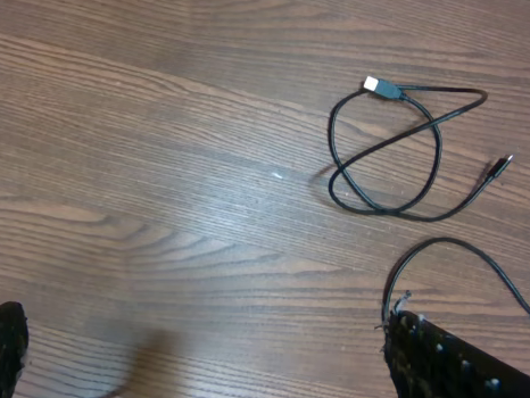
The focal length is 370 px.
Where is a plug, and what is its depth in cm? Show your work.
Position in the image: (383, 88)
Opposite edges: (365, 79), (401, 97)
Apparent size = sqrt((401 - 365)**2 + (97 - 79)**2) = 40 px
Physical size ~ 4.4 cm
Depth = focal length * physical size / apparent size = 370 * 4.4 / 40 = 40.7 cm
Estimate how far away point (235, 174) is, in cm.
39.3
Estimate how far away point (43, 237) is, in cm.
36.9
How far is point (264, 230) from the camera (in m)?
0.389
